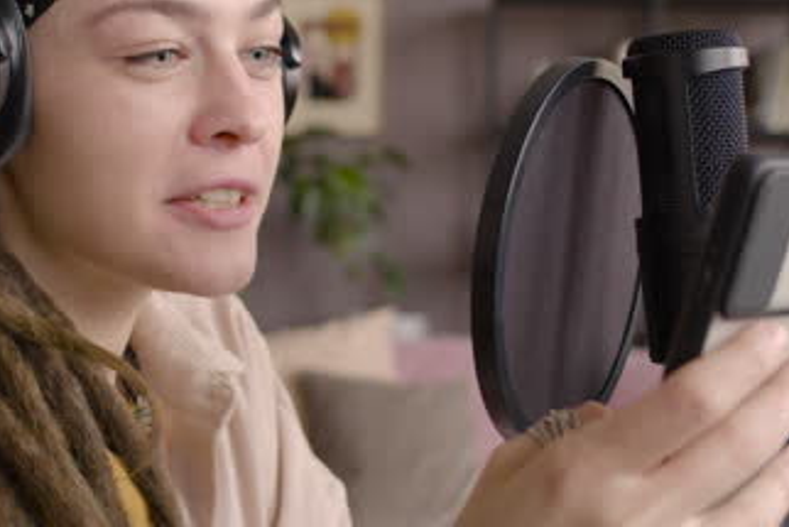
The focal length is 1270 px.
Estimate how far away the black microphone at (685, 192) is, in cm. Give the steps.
Opposite edges: (640, 37), (667, 360)
Real size across the line of sight ~ 16.3 cm
Apparent size = sqrt((667 - 640)**2 + (360 - 37)**2) = 324 px
Distance = focal length * real size / apparent size = 1270 * 16.3 / 324 = 63.9 cm
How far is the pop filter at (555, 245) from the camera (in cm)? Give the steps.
Opposite edges: (558, 62), (548, 412)
Real size across the line of sight ~ 19.2 cm
Apparent size = sqrt((558 - 548)**2 + (412 - 62)**2) = 350 px
Distance = focal length * real size / apparent size = 1270 * 19.2 / 350 = 69.7 cm
